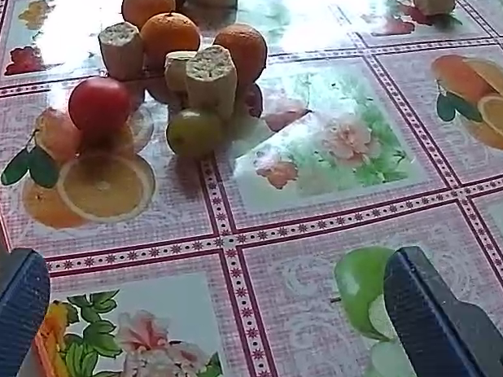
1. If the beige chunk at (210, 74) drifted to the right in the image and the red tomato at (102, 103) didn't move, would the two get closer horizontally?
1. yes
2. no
2
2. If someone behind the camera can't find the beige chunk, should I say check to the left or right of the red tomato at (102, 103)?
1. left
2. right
2
